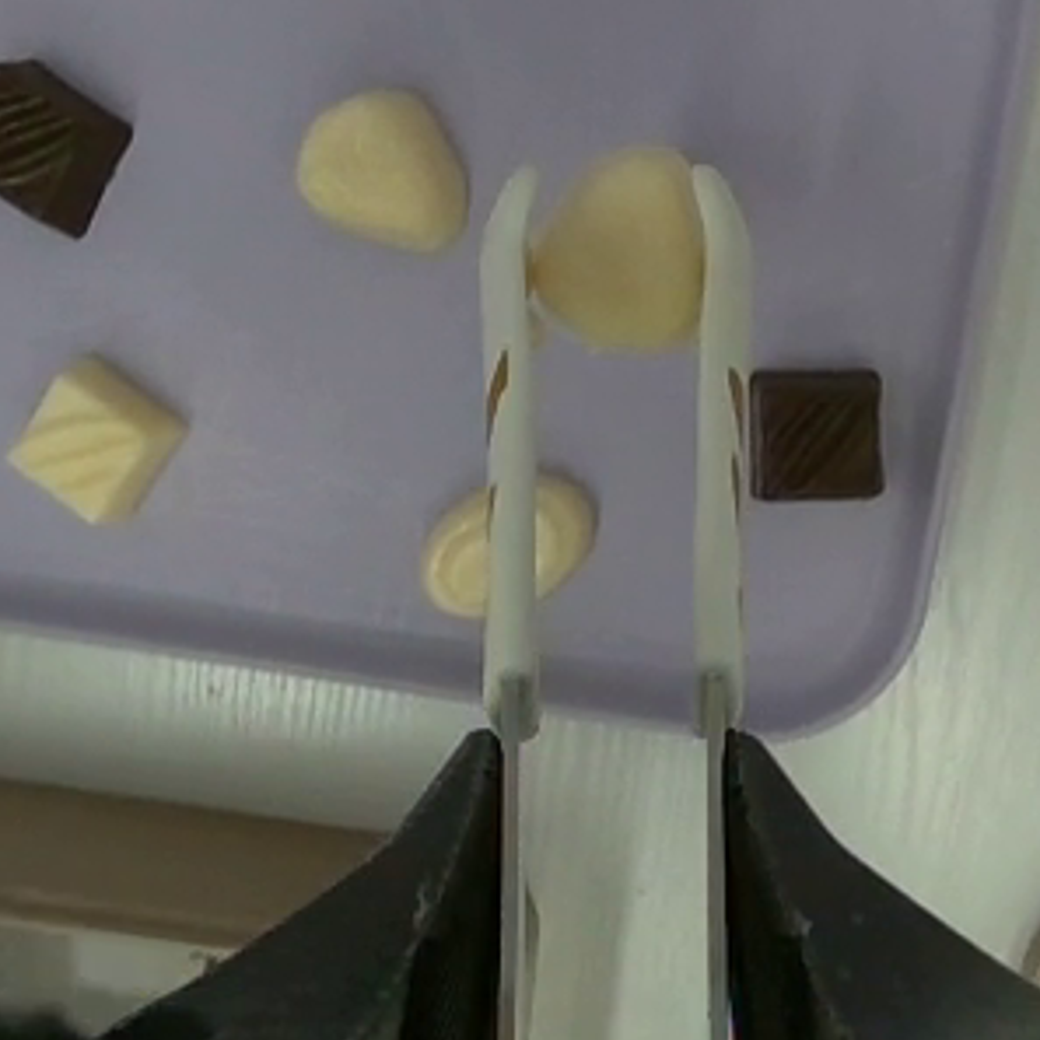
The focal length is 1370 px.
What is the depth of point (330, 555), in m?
0.297
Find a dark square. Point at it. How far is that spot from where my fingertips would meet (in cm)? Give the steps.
Where the fingertips would meet: pixel (613, 766), depth ≈ 14.9 cm
Dark square: pixel (817, 432), depth ≈ 27.4 cm
Ahead = object depth - fingertip depth = 27.4 - 14.9 = 12.5 cm
Right of the fingertips ≈ 3.9 cm
Down from the fingertips ≈ -4.9 cm
Total distance = sqrt(ahead^2 + right^2 + down^2) = sqrt(12.5^2 + 3.9^2 + (-4.9)^2) = 14.0 cm
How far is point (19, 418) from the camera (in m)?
0.296
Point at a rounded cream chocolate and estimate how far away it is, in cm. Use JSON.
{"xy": [618, 250], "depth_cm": 19.1}
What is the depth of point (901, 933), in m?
0.091
